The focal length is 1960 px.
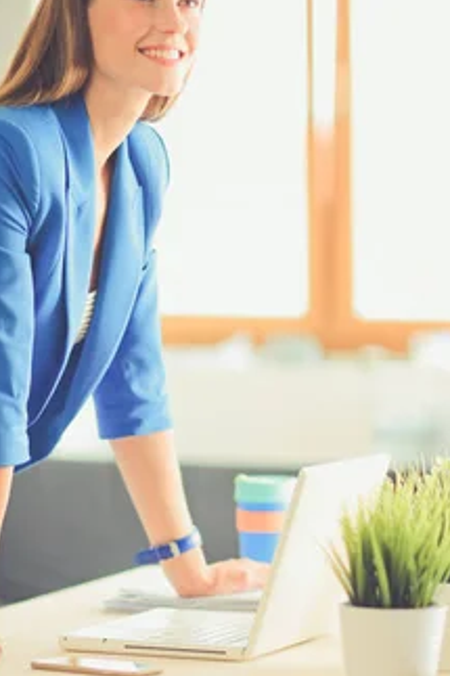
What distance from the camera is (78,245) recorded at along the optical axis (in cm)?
246

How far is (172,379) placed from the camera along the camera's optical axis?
547 cm

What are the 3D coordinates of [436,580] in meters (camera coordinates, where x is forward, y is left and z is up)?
(2.07, -0.22, -0.26)

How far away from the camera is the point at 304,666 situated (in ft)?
7.48

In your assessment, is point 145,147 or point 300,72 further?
point 300,72

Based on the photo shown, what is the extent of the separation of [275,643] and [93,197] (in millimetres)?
605

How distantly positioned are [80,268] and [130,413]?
0.33m

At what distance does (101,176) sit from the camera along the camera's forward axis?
8.43 ft

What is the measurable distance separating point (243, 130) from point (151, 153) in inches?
115

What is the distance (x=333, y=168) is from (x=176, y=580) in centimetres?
296

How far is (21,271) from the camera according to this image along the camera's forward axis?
91.1 inches

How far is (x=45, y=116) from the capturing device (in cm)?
241

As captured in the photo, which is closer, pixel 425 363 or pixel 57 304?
pixel 57 304

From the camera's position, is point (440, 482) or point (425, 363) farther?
point (425, 363)

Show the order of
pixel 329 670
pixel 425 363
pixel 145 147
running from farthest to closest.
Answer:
pixel 425 363, pixel 145 147, pixel 329 670

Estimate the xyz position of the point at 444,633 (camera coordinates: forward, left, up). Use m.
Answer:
(2.22, -0.25, -0.34)

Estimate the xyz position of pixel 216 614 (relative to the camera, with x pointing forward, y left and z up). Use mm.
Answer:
(2523, 11, -357)

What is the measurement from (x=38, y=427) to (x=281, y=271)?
3017mm

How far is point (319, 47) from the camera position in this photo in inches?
217

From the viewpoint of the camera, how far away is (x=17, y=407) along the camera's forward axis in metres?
2.30

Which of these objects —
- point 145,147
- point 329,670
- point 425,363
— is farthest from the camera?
point 425,363

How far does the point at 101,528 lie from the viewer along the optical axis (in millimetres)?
4460

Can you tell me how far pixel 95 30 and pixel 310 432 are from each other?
2974mm
